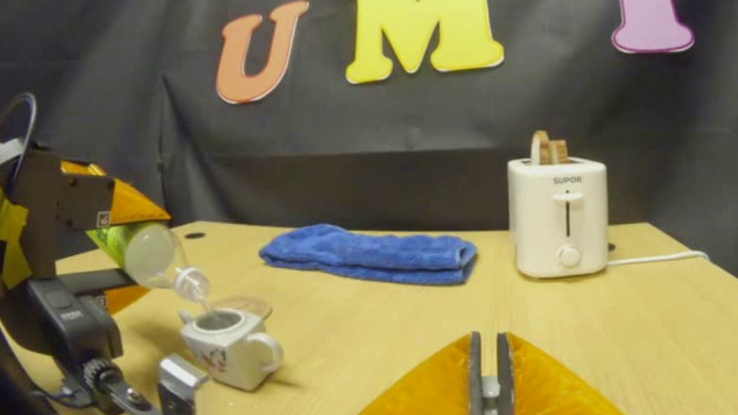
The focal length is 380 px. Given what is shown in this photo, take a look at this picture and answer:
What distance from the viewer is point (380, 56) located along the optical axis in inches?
29.52

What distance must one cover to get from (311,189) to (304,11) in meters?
0.516

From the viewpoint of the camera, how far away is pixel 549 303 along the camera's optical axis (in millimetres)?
373

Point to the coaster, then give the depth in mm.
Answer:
(247, 306), 447 mm

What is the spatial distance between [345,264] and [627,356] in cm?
41.2

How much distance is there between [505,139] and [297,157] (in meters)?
0.470

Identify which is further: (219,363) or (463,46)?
(463,46)

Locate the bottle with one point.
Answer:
[146, 252]

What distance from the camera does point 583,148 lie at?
582 millimetres

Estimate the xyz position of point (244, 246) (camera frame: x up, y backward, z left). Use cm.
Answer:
(-9.4, -74.9, 26.6)

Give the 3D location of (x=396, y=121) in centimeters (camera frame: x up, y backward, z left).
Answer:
(19.7, -74.5, -5.3)

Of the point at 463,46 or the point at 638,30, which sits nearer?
the point at 638,30

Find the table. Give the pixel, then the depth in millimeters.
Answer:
(735, 349), 176 millimeters

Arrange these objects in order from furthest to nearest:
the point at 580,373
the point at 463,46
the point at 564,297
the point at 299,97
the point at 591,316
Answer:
the point at 299,97 > the point at 463,46 > the point at 564,297 > the point at 591,316 > the point at 580,373

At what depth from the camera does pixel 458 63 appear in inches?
26.28

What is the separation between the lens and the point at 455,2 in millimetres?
646

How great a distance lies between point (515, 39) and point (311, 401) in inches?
27.90

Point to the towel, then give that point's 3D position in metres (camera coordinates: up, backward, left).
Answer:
[370,255], at (-0.079, -0.538, 0.001)

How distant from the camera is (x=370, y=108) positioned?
0.771 metres

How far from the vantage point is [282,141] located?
0.880m

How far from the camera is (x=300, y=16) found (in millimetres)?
849

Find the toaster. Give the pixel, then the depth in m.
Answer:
[557,215], 0.414 m
